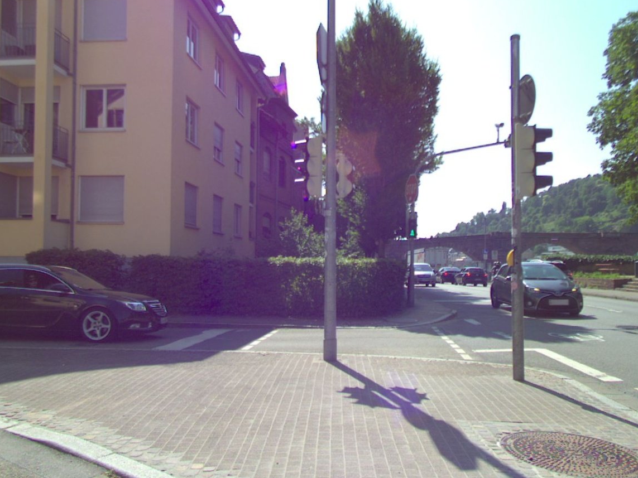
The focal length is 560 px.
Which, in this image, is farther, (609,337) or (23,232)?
(23,232)

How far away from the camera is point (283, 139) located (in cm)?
3187

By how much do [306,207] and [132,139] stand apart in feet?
79.0

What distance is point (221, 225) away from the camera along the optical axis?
898 inches

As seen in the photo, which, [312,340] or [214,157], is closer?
[312,340]

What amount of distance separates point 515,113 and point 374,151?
12.5 metres

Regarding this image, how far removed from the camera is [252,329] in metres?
13.5

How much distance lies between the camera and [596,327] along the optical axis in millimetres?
13065

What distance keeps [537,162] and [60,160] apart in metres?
14.8

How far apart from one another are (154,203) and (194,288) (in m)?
3.33

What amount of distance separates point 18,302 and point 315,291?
23.8 feet

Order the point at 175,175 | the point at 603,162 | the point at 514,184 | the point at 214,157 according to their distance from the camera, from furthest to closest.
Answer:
the point at 603,162
the point at 214,157
the point at 175,175
the point at 514,184

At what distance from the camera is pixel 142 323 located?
10.5 m

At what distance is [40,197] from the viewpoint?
52.4ft

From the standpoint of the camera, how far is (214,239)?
21582 millimetres

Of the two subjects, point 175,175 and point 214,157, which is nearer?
point 175,175

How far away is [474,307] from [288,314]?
721cm

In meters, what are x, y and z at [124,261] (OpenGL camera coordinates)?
(-5.60, -0.64, -15.94)

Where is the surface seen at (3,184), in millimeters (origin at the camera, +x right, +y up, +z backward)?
(-9597, 1594, -16840)

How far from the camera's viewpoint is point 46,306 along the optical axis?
1014 centimetres

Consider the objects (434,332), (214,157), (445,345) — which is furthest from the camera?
(214,157)

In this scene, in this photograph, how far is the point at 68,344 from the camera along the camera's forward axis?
10129mm

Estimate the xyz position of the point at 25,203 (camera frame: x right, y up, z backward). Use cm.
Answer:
(-925, 109, -1743)
